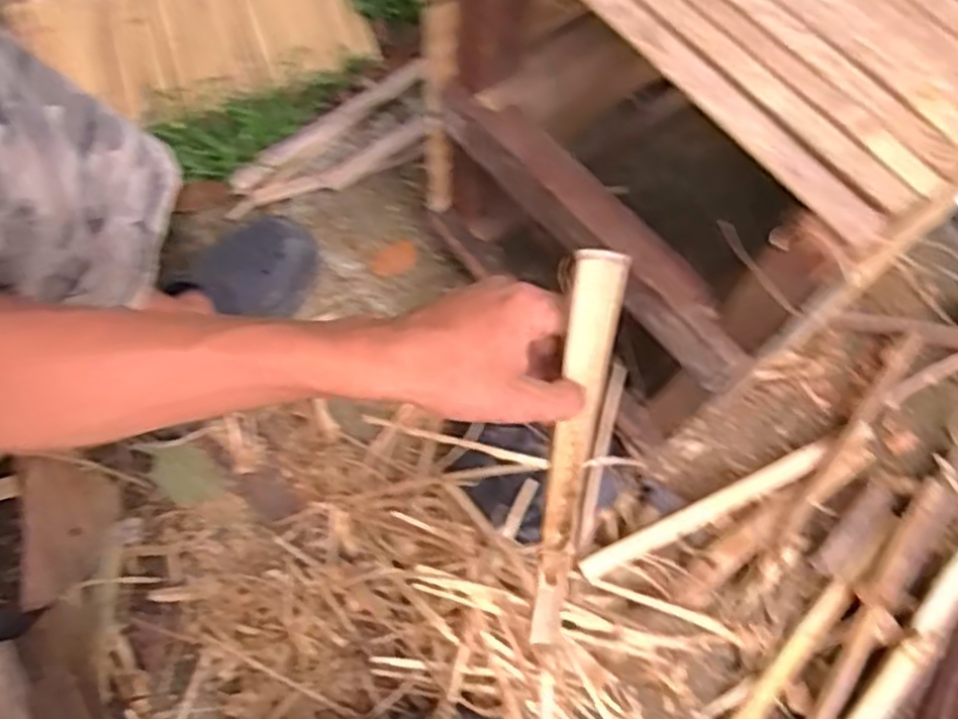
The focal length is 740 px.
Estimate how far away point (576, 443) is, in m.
0.457
